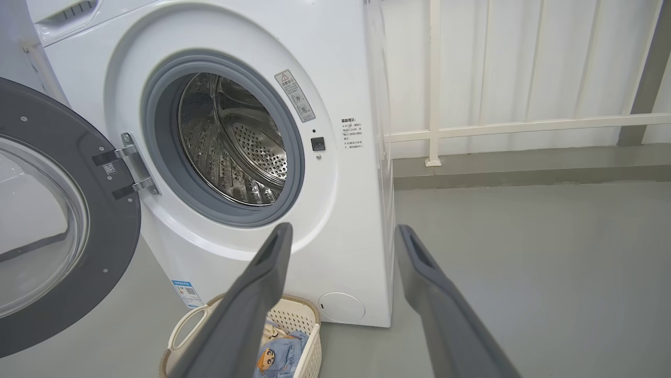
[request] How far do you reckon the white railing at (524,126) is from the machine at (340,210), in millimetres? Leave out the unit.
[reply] 981
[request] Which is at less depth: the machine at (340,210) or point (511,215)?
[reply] machine at (340,210)
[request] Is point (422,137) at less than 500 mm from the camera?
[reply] no
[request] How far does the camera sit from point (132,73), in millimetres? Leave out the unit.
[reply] 435
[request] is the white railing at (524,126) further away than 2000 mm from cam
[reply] no
